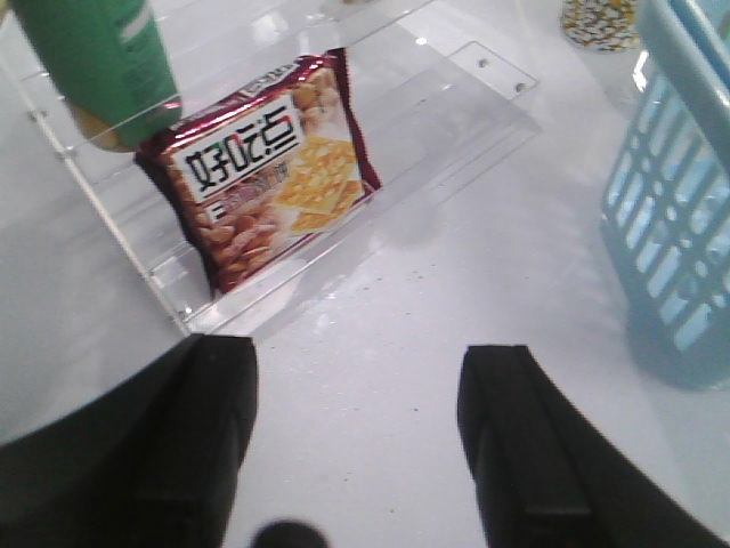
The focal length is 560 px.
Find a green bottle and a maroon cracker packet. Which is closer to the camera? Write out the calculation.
Green bottle: at (99, 50), depth ≈ 29.2 cm
Maroon cracker packet: at (262, 171), depth ≈ 35.2 cm
Depths: 29.2 < 35.2
Closer to the camera: green bottle
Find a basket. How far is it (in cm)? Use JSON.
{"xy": [665, 204], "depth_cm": 32.9}
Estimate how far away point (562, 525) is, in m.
0.07
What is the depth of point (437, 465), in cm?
33.7
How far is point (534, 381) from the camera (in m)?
0.10
